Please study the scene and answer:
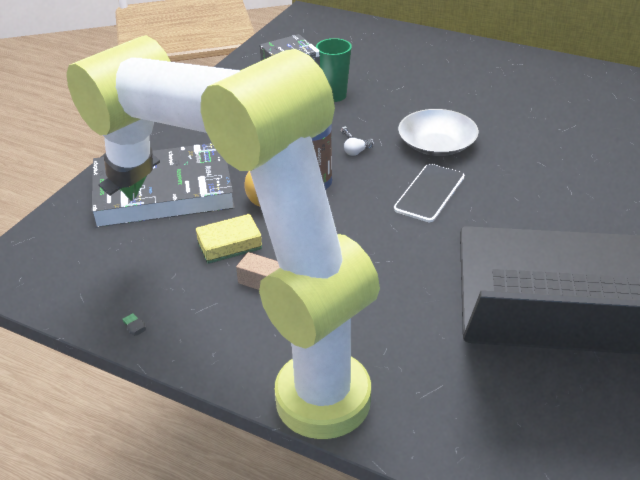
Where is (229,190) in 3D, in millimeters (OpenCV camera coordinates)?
(-146, -80, 1321)

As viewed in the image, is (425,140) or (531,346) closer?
(531,346)

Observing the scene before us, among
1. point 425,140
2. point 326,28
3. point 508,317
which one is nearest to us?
point 508,317

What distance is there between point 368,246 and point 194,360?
1.088 ft

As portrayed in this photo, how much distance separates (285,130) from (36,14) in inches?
128.89

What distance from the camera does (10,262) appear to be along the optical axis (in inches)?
49.15

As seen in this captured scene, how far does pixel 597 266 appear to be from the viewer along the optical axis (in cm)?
119.1

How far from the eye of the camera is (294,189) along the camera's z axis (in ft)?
2.673

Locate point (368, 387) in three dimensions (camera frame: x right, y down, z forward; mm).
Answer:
(59, 181, 1000)

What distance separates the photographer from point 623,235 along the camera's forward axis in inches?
48.96

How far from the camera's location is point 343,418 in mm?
967

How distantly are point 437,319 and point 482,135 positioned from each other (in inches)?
19.03

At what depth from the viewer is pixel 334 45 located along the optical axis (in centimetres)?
157.2

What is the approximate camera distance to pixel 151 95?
2.923 ft

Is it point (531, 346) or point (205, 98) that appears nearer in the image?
point (205, 98)

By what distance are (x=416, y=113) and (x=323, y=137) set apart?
26.3 centimetres

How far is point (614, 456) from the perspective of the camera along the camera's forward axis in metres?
0.956
